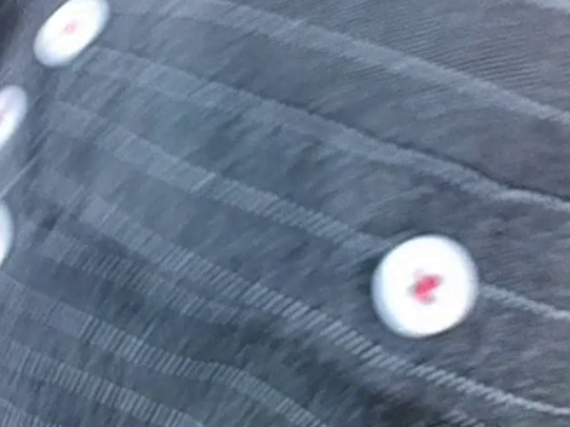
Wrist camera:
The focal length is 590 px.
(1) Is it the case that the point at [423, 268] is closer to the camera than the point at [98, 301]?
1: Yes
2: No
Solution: 1
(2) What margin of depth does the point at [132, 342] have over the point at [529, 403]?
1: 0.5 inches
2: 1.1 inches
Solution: 2
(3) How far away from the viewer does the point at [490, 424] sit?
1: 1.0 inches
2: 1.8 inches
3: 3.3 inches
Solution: 3
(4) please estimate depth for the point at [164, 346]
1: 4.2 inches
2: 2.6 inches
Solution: 1
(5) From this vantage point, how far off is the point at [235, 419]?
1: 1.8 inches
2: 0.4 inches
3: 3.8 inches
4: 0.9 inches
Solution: 3
